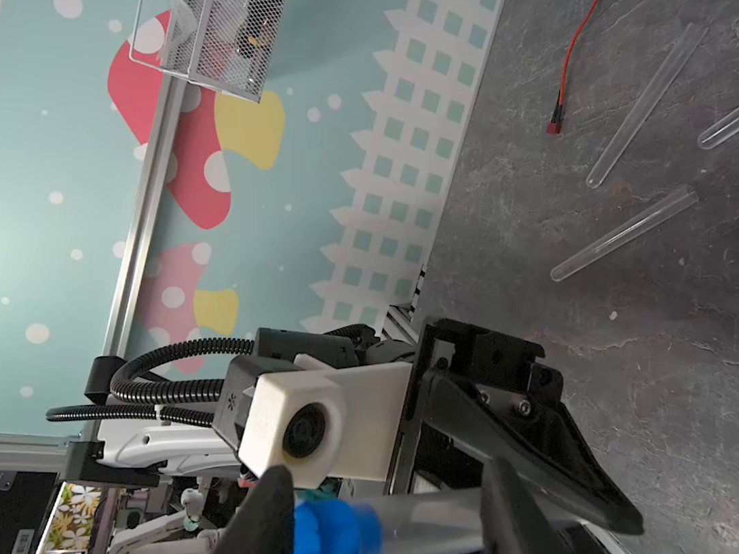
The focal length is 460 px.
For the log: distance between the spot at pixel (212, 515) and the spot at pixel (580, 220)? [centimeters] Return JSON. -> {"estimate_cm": 45.4}
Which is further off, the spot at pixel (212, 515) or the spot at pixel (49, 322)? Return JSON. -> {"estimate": "spot at pixel (49, 322)"}
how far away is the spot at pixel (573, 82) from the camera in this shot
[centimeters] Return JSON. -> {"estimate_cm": 49.8}
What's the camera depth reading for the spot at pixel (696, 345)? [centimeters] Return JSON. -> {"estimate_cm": 33.8}
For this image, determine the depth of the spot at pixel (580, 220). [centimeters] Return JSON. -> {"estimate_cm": 45.7}
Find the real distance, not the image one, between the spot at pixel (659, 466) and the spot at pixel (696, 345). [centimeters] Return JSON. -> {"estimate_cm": 9.0}
